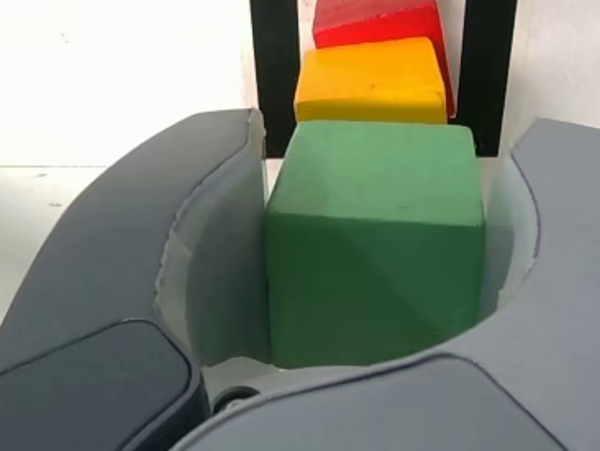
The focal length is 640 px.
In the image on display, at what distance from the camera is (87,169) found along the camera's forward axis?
0.28 m

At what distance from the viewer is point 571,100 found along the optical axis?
250mm

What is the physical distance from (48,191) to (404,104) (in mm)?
191

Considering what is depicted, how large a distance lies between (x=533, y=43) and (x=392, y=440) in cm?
21.4

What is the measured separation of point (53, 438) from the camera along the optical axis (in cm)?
6.3

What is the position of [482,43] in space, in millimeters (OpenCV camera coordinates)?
(68, -68, 238)

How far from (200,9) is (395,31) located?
8.2 cm

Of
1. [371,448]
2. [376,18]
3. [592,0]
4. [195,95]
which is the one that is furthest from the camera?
[195,95]

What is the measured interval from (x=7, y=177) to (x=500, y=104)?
220 millimetres

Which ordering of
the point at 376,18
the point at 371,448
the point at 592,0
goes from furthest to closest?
1. the point at 592,0
2. the point at 376,18
3. the point at 371,448

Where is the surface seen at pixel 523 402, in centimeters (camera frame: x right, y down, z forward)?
(2.0, 1.6, 6.0)

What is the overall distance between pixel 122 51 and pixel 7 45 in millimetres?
49

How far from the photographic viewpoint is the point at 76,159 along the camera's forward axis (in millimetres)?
281

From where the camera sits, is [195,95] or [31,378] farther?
[195,95]

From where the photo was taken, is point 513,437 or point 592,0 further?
point 592,0

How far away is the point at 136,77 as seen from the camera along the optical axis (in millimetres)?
256

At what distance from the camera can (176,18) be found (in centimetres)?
24.1

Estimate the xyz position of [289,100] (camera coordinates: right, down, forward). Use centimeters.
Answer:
(-0.4, -5.1, 25.8)

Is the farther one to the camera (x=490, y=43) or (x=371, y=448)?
(x=490, y=43)

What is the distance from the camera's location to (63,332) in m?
0.07

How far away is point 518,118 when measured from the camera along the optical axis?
0.26m

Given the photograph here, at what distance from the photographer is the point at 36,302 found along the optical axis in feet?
0.25

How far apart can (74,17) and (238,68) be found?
0.223 feet
